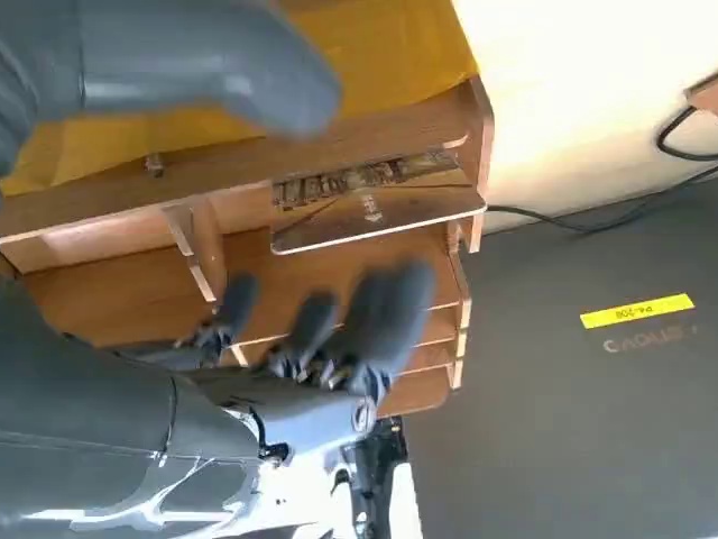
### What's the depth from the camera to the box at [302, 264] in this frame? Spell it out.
twenty-three centimetres

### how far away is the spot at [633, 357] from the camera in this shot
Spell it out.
thirty-six centimetres

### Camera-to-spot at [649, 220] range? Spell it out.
forty-three centimetres

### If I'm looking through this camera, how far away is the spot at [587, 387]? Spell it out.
thirty-five centimetres

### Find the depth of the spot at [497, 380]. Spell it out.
thirty-seven centimetres

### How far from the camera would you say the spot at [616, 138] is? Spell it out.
thirty-four centimetres

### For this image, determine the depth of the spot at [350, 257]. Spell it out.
twenty-three centimetres

